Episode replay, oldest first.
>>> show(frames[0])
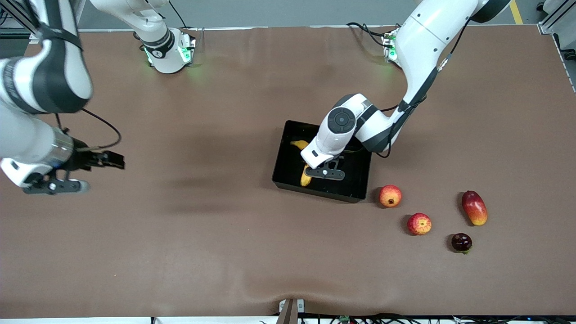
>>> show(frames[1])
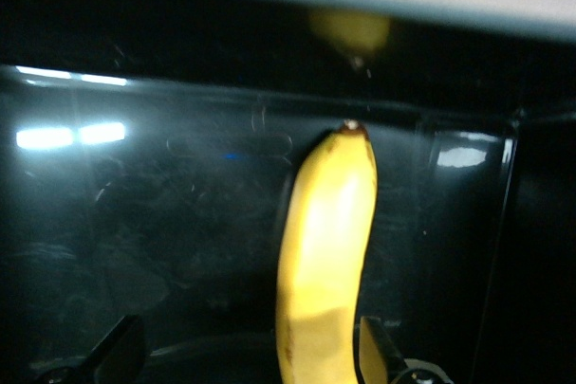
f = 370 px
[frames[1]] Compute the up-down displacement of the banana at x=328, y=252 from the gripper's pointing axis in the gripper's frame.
Up by 4.0 cm
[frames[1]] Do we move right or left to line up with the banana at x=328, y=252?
Right
